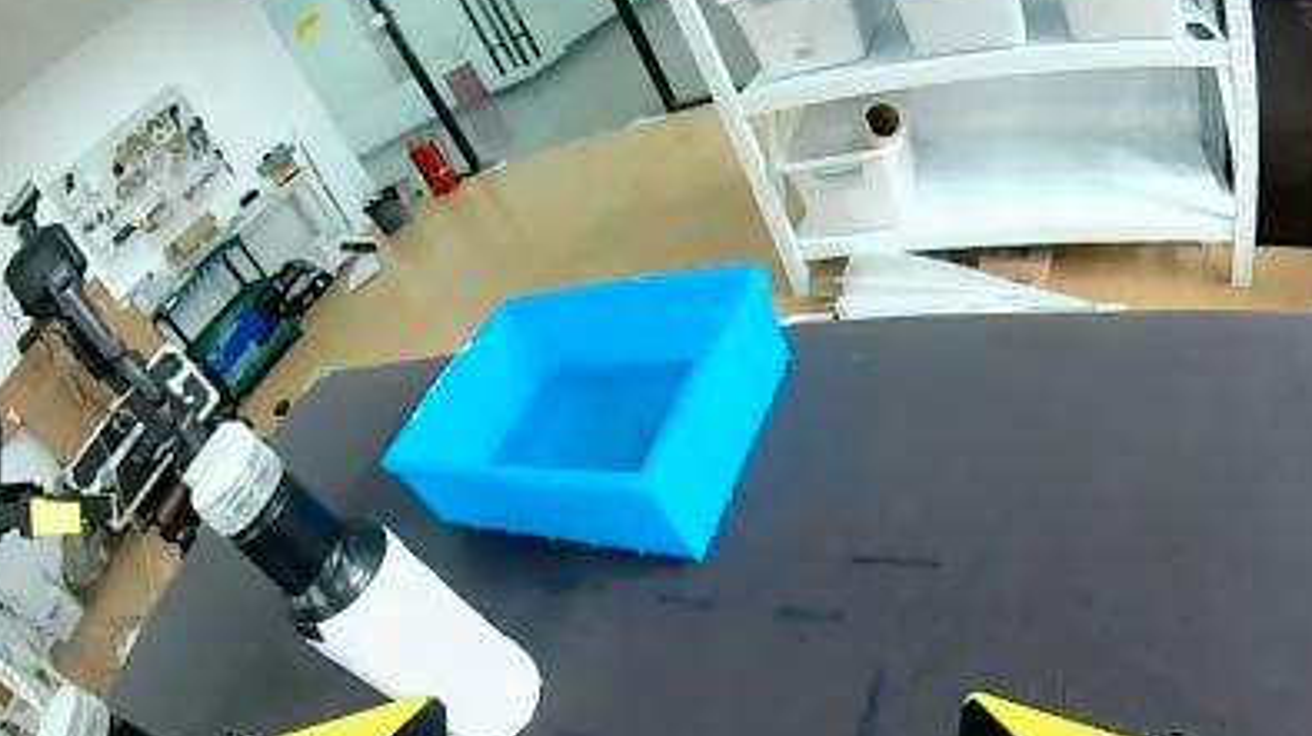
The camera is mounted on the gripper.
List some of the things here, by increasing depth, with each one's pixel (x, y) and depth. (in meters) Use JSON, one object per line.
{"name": "blue plastic bin", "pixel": [627, 414], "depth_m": 0.471}
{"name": "white metal shelf", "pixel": [894, 68], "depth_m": 1.232}
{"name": "white metal shelf", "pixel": [1157, 188], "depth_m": 1.344}
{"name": "white storage bin", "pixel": [847, 178], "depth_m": 1.489}

